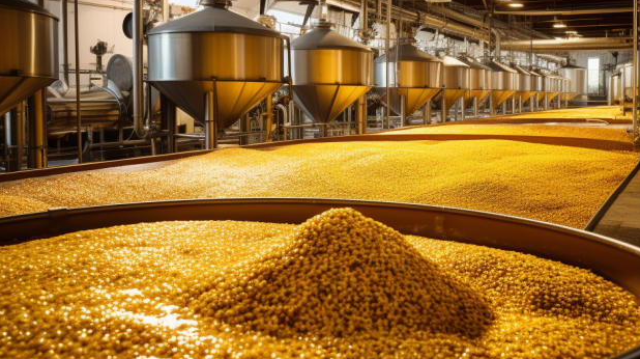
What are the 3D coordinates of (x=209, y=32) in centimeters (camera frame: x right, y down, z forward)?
(-102, -138, 500)

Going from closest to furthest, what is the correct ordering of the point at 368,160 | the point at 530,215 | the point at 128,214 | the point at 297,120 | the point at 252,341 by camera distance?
the point at 252,341
the point at 128,214
the point at 530,215
the point at 368,160
the point at 297,120

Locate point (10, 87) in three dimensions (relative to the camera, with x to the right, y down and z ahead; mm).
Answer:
(-2039, -621, 3740)

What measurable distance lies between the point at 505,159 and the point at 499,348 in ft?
9.82

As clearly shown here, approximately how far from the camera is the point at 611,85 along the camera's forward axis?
19.7m

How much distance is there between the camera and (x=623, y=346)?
87cm

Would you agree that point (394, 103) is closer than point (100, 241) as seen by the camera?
No

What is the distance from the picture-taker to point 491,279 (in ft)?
4.00

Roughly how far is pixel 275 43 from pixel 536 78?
13.8 m

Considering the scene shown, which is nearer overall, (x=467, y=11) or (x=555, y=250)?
(x=555, y=250)

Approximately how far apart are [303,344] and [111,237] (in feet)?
3.02

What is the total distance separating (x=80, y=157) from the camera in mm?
4935

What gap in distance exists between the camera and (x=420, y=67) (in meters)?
9.17

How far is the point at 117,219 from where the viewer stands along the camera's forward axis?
5.81 ft

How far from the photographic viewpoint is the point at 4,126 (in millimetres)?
4892

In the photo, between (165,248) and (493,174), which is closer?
(165,248)

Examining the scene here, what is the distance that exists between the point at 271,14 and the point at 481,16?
17.7 ft

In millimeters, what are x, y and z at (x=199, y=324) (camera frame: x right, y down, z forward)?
(-216, 262, 1021)

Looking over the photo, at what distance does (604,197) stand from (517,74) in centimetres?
1273

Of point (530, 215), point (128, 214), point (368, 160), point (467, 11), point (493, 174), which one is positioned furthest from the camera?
point (467, 11)

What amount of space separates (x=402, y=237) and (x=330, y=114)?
603 centimetres

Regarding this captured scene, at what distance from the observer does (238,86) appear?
5205 mm

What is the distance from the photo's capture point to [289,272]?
1104mm
